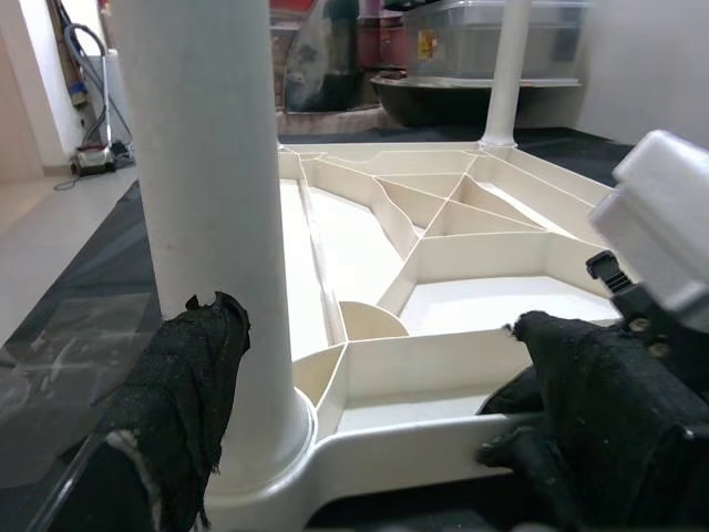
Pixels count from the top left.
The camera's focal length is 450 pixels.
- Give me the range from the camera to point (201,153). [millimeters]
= 100
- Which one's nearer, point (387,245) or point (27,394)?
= point (27,394)
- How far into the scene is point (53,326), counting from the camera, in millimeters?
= 241
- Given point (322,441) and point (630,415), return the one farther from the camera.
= point (322,441)
